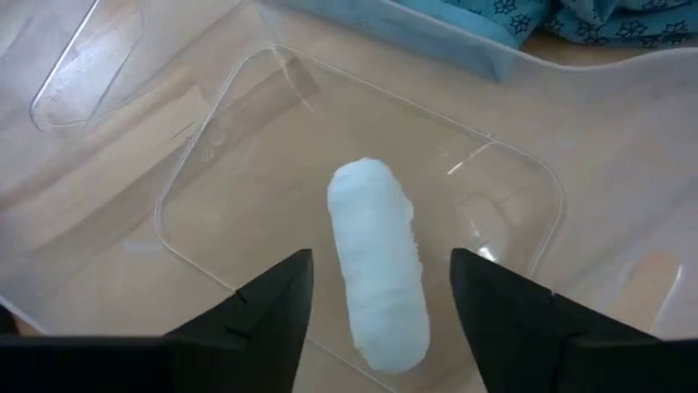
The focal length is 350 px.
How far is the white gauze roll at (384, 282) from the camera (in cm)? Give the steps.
Real size ≈ 8.3 cm
Opposite edges: (362, 160), (400, 371)
Size in pixels = √((400 − 362)² + (371 − 160)²) = 214 px
Distance = focal length × real size ÷ size in pixels = 350 × 8.3 ÷ 214 = 13.6 cm
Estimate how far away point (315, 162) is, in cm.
17.3
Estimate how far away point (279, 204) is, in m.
0.173
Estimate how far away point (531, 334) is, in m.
0.067
